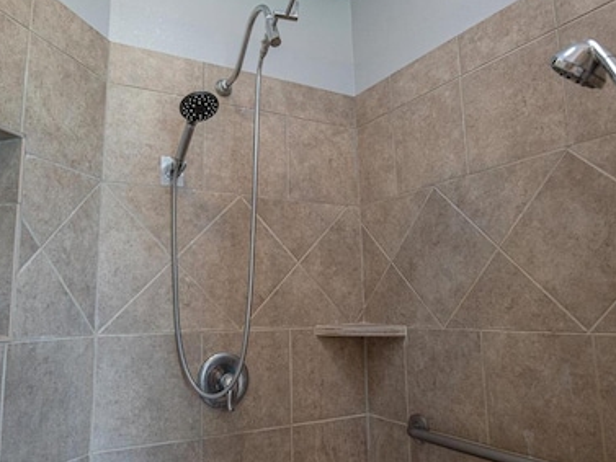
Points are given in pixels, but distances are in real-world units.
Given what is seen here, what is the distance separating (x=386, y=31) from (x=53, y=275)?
1.25 m

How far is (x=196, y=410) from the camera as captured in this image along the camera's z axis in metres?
1.28

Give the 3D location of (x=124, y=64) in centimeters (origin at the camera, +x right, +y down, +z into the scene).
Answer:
(-52, -47, 130)

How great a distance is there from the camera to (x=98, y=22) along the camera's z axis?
126cm

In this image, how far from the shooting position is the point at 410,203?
1.43 m

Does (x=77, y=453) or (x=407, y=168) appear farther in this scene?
(x=407, y=168)

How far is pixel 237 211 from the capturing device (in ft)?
4.63

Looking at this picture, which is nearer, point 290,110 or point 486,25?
point 486,25

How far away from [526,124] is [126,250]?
1.05m

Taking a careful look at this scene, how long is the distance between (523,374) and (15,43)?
135 cm

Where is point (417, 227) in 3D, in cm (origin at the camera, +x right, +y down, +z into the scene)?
(32, -1, 140)

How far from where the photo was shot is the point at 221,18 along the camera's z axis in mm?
1471

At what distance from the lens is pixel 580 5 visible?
3.43ft

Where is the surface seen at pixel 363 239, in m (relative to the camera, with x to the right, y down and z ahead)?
(0.18, 0.03, 1.62)

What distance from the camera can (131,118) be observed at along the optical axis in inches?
50.8

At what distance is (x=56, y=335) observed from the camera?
1070 millimetres

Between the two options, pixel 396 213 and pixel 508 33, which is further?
pixel 396 213

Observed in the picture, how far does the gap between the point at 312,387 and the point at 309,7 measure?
4.21 ft

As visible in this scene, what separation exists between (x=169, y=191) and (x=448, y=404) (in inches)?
37.3

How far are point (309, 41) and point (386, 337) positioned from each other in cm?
102

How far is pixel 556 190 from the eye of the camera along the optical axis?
1064 millimetres
